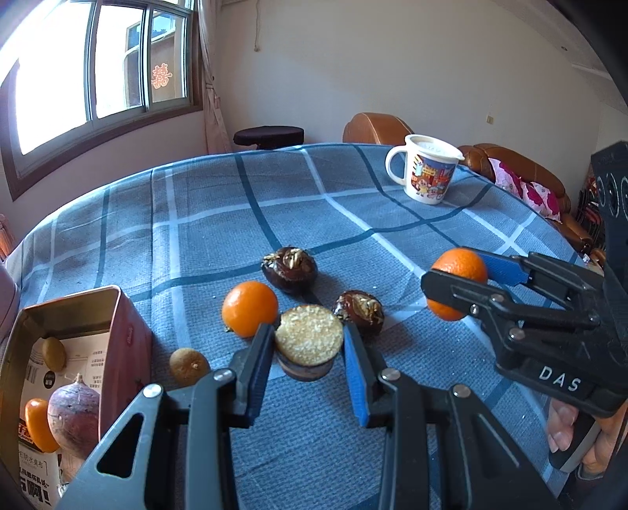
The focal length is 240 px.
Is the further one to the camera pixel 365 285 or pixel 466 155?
pixel 466 155

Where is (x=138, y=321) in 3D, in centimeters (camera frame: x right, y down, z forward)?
(-11.9, 3.7, 13.7)

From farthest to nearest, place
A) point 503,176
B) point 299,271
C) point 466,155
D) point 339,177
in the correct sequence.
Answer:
point 466,155
point 503,176
point 339,177
point 299,271

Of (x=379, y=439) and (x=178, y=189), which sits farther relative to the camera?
(x=178, y=189)

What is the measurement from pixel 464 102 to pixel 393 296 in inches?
108.31

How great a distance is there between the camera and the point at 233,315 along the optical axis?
0.147m

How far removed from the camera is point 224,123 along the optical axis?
1.907 metres

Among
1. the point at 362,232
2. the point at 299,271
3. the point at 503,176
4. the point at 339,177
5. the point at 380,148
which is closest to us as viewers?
the point at 299,271

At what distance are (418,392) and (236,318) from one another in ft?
0.379

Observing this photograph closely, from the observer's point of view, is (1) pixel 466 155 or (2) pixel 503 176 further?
(1) pixel 466 155

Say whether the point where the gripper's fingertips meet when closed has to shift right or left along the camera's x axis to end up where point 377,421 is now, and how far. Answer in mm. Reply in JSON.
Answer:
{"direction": "right", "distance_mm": 23}

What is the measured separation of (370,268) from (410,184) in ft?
0.720

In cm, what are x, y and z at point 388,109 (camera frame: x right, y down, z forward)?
(79.7, -155.4, 187.2)

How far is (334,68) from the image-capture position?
5.445 feet

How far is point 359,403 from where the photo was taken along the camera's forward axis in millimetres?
74

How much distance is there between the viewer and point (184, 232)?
0.245 metres

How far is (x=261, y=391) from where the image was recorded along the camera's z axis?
8.4 cm

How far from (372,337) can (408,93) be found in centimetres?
252.6

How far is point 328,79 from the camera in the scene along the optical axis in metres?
1.737

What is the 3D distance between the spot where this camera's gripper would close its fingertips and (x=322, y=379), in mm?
38

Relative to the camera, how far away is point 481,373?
0.440 feet

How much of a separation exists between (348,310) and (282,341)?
0.062 metres

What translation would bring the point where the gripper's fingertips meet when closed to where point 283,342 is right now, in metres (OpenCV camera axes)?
(-0.011, 0.000, -0.020)

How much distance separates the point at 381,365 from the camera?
0.086m

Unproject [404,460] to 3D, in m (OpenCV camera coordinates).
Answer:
(0.024, 0.047, 0.042)

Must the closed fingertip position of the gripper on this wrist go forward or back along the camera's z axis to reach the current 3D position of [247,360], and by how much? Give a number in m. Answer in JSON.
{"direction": "back", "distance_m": 0.044}

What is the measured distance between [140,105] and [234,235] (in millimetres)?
1703
